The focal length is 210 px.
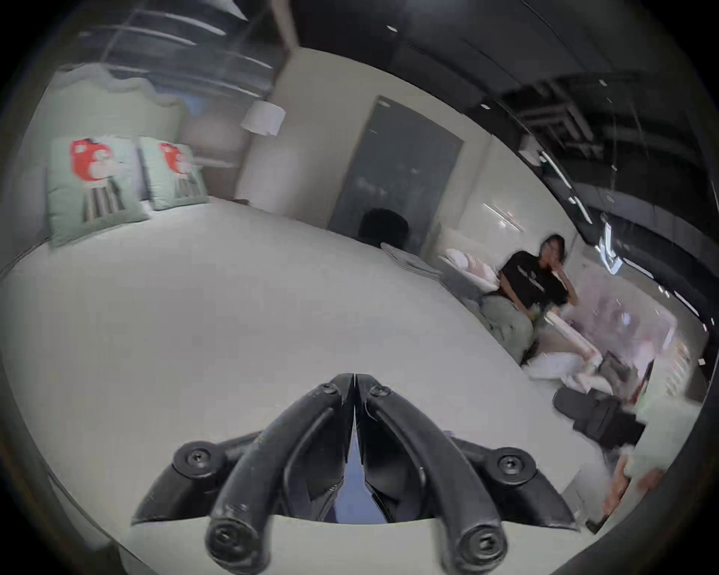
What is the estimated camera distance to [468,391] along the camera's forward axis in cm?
38.2

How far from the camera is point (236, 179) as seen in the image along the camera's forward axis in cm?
221.7

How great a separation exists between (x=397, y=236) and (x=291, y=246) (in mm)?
1464

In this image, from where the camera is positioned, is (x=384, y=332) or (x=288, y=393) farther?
(x=384, y=332)

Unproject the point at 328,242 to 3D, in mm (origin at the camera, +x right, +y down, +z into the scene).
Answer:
(-160, -230, 1058)

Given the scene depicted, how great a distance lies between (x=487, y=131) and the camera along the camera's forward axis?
2.470m

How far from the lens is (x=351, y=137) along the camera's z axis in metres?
2.379

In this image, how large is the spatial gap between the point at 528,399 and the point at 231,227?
1162 millimetres

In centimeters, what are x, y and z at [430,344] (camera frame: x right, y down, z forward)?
(17.9, 14.5, 50.9)

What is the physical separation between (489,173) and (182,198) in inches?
152.79

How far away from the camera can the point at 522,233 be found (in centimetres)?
325.2

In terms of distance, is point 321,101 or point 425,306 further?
point 321,101

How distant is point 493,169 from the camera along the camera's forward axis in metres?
2.733

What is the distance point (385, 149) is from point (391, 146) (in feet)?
0.347

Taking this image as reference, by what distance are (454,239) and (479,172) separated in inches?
48.91

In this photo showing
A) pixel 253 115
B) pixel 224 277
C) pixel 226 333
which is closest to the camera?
pixel 226 333

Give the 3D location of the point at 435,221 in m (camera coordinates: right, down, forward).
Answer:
(1.155, -1.012, 3.041)

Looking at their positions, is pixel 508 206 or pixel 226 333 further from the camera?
pixel 508 206

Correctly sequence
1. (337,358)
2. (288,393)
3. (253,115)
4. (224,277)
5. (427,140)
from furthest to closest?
(427,140)
(253,115)
(224,277)
(337,358)
(288,393)

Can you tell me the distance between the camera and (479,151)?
2.594m

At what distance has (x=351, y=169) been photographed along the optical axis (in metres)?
2.583

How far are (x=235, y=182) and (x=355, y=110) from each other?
1848mm

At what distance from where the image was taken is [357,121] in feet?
7.500
